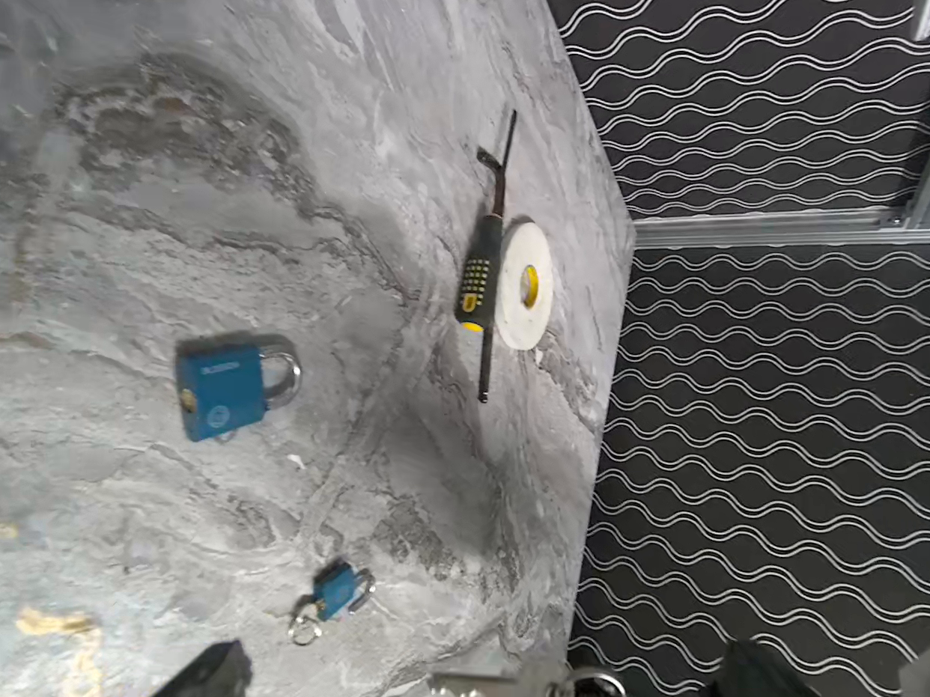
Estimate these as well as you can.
If the robot shifts sideways to the camera's left, does it go toward or away from the blue padlock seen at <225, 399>? toward
Would pushing the silver key seen at <535, 695> toward the blue padlock send it rightward in this image? no
With one ping from a sonar on the camera, would it pick up the echo off the silver key seen at <535, 695> after the one off the blue padlock? no
